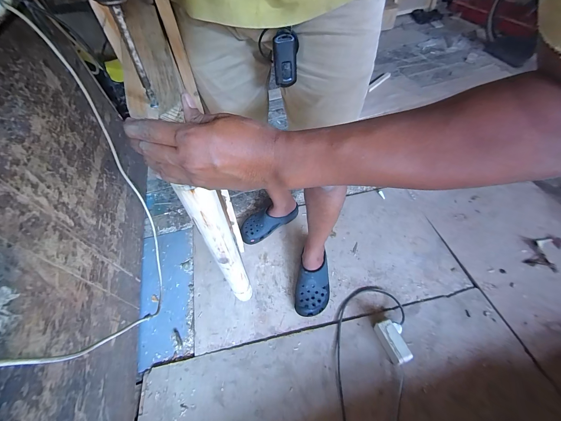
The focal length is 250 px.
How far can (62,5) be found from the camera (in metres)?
1.65

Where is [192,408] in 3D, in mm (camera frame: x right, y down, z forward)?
(-232, 524, 673)

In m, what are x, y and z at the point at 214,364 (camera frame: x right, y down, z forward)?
(-0.190, 0.446, 0.736)

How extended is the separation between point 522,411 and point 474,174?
0.82m

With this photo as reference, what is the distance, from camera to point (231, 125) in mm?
224

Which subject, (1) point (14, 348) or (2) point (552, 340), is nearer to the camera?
(1) point (14, 348)

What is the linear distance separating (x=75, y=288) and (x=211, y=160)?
1.915 ft

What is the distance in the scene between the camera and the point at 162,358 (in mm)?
760

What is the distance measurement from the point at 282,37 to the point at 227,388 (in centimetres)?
82.5

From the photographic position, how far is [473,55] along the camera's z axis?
1.84m

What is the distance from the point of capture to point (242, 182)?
0.25 metres

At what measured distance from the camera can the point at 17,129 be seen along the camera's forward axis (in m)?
0.54

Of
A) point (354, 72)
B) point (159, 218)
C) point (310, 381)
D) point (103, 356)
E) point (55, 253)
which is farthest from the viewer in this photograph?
point (159, 218)

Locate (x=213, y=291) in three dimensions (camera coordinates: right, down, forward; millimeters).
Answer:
(-227, 277, 864)

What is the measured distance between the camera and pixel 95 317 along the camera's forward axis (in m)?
0.62

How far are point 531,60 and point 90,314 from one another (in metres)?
2.64

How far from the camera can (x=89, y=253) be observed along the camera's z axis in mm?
651

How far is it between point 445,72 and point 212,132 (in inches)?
81.46

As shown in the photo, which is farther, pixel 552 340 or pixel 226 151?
pixel 552 340

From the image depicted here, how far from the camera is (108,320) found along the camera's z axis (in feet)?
2.15

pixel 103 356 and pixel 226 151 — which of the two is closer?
pixel 226 151

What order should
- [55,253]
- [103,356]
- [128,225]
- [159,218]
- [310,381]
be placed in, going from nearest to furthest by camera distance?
[55,253]
[103,356]
[310,381]
[128,225]
[159,218]

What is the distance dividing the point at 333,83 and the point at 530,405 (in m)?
0.90
